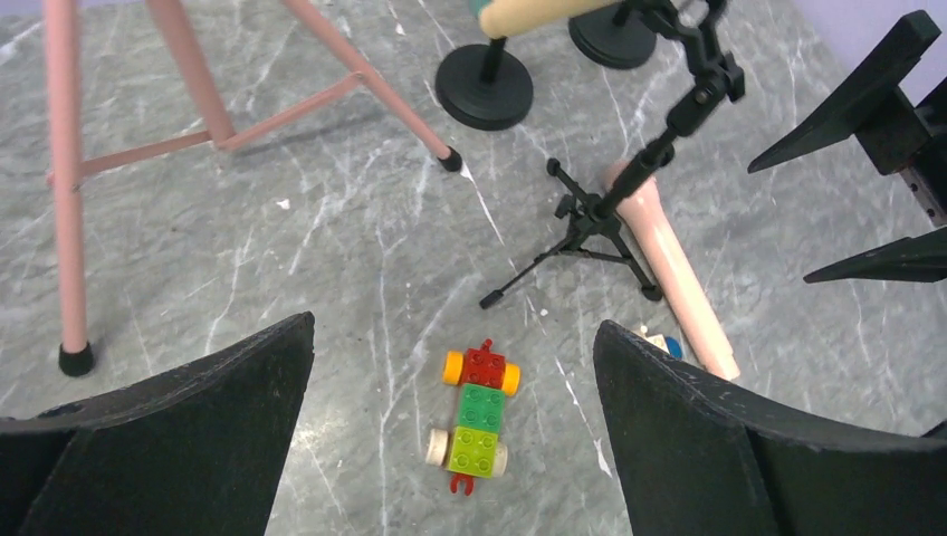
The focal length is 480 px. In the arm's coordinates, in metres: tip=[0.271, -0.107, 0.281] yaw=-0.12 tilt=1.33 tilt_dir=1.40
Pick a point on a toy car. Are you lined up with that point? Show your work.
Toy car: pixel (468, 451)
Spot straight below the gripper: (398, 429)
Offset right in the image ≈ 0.049 m
Offset up in the image ≈ -0.018 m
Image right, in the arm's axes = (cos(yaw), sin(yaw)) = (cos(-0.12), sin(-0.12)) = (0.993, -0.120)
Image up, in the arm's axes = (-sin(yaw), cos(yaw)) = (0.120, 0.993)
Move = offset right * image right + offset up * image up = 0.049 * (0.993, -0.120) + (-0.018) * (0.120, 0.993) = (0.046, -0.024) m
Goal = tip + move = (0.271, -0.107) + (0.046, -0.024) = (0.317, -0.131) m
Length of the move = sqrt(0.046^2 + (-0.024)^2) = 0.052 m
Lined up (within 0.02 m)? 0.052 >= 0.02, so no
